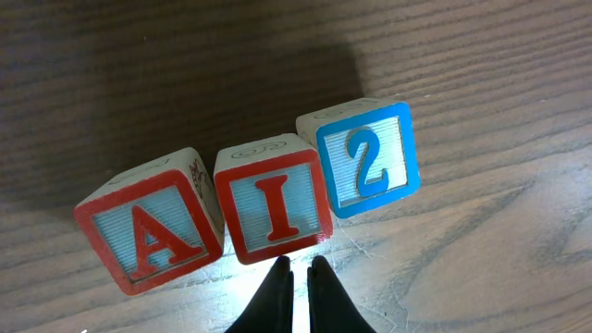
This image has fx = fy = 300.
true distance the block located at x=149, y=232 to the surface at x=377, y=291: 106 millimetres
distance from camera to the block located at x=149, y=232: 80 millimetres
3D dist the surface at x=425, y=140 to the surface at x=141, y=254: 112 millimetres
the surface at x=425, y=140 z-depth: 126 millimetres
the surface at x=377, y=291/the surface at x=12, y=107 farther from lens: the surface at x=377, y=291
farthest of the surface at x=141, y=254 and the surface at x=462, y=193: the surface at x=462, y=193
